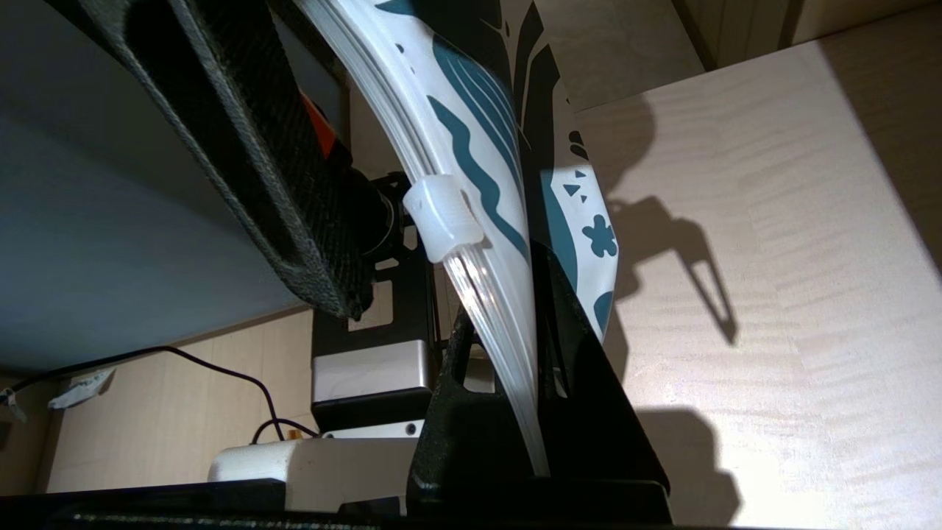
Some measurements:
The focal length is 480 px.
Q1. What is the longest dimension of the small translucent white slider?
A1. 1.2 centimetres

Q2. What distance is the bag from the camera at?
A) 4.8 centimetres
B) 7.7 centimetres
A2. B)

